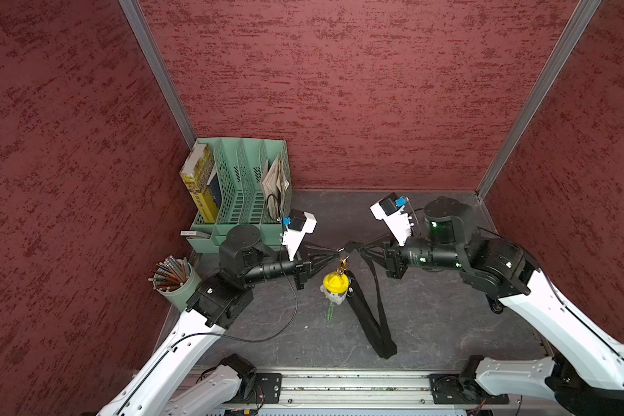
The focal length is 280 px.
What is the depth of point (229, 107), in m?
0.968
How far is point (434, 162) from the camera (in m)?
1.154
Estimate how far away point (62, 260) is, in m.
0.570
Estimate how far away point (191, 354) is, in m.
0.429
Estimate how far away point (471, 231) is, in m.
0.418
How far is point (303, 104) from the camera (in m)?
0.955
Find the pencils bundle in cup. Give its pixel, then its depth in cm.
(170, 273), 82.7 cm
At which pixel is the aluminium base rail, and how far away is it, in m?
(232, 389), 0.617 m
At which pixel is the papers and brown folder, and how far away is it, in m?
(275, 183), 0.941 m
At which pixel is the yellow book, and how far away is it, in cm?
(196, 170), 93.4 cm
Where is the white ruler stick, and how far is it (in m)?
(185, 233), 0.867 m
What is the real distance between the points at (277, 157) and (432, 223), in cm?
73.0
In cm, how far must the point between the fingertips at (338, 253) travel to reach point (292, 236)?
11.9
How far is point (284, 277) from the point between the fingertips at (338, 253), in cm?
12.1
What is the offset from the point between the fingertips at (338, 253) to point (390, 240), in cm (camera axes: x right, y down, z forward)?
9.5, -3.4, -7.5
